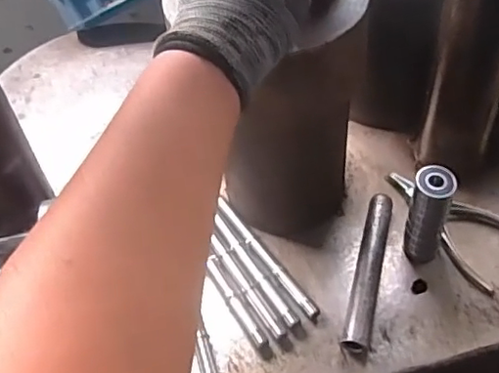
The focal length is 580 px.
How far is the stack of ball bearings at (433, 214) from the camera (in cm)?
48.4
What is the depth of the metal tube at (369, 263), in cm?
49.2
